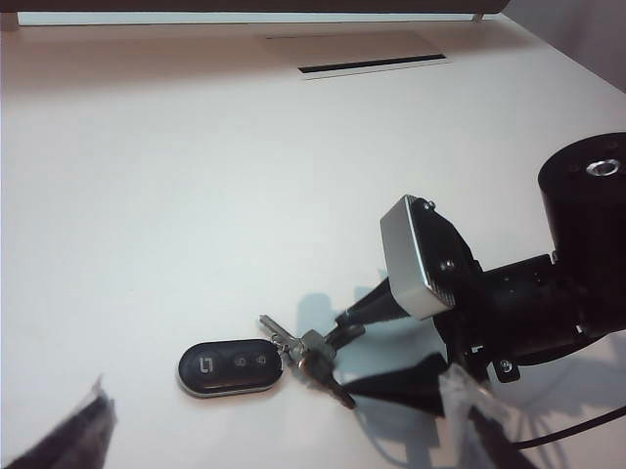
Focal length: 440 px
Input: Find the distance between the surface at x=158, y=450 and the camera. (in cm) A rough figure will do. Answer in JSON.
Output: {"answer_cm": 26}
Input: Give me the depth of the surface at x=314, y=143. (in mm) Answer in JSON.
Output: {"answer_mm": 517}
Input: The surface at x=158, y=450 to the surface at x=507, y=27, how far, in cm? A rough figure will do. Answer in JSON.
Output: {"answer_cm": 124}
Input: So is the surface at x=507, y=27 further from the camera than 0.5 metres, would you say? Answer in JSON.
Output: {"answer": true}
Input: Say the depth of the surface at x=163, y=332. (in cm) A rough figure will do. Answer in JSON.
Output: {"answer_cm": 30}
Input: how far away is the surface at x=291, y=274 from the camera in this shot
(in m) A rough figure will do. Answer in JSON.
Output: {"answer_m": 0.37}
